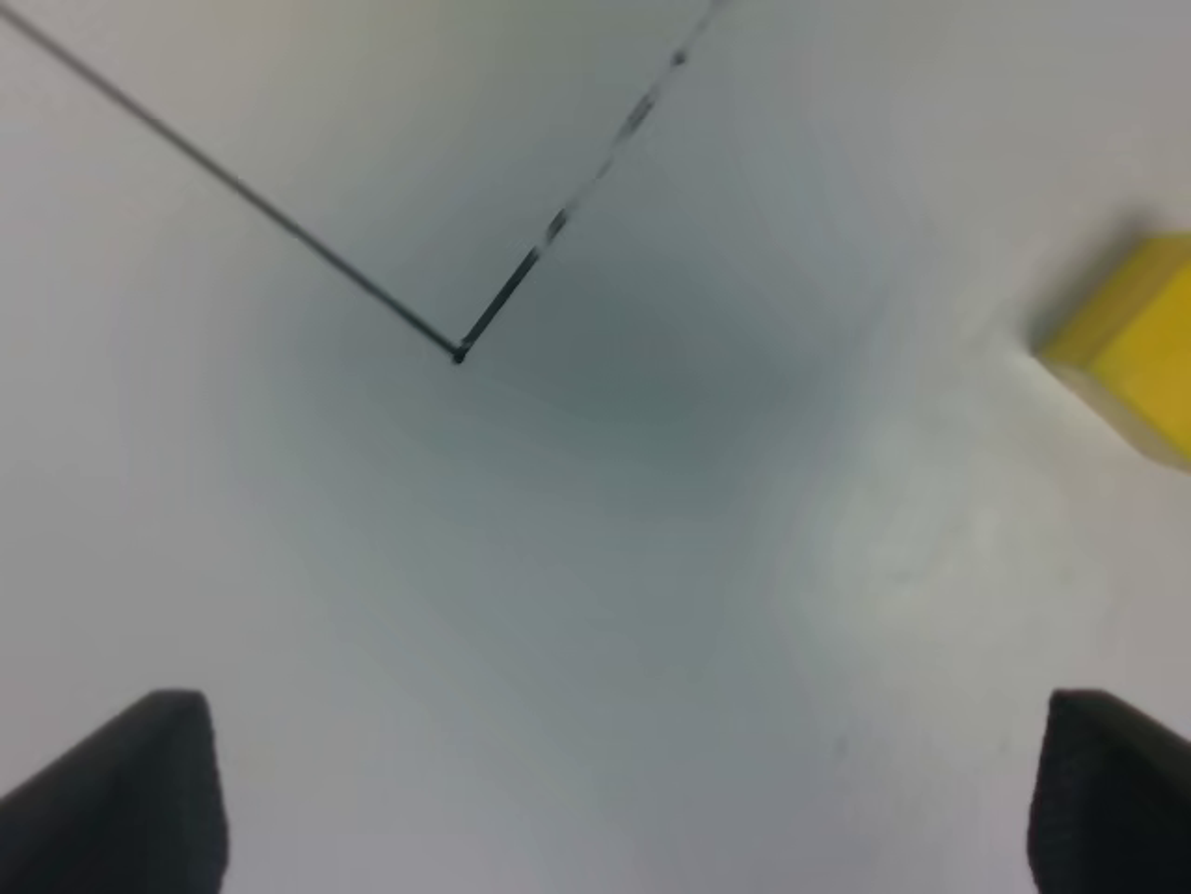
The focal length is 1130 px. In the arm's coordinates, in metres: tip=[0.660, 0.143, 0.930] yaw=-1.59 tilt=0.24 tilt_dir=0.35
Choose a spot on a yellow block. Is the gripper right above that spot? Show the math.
Yellow block: at (1123, 352)
Spot straight below the gripper: (676, 444)
Error right in the picture ≈ 0.101 m
Error up in the picture ≈ 0.027 m
Picture right, in the arm's axes = (cos(yaw), sin(yaw)) = (cos(-1.59), sin(-1.59)) = (-0.019, -1.000)
Picture up, in the arm's axes = (-sin(yaw), cos(yaw)) = (1.000, -0.019)
Move = error right × picture right + error up × picture up = 0.101 × (-0.019, -1.000) + 0.027 × (1.000, -0.019) = (0.025, -0.102) m
Goal = tip + move = (0.660, 0.143) + (0.025, -0.102) = (0.685, 0.041) m
Distance to move = √(0.025² + (-0.102)²) = 0.105 m
Lined up (within 0.02 m)? 0.105 ≥ 0.02, so no
